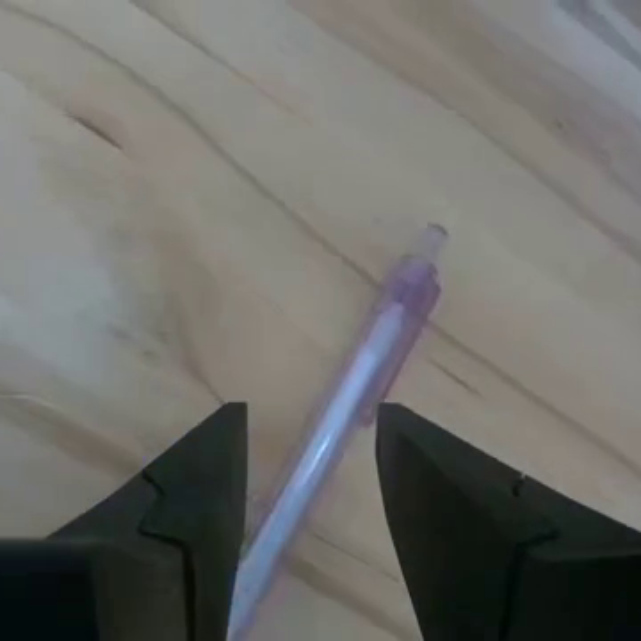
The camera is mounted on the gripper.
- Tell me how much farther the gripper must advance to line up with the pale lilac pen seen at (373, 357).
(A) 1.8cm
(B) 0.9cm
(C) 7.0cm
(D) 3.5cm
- D
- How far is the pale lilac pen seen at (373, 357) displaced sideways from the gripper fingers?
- 1.7cm to the right
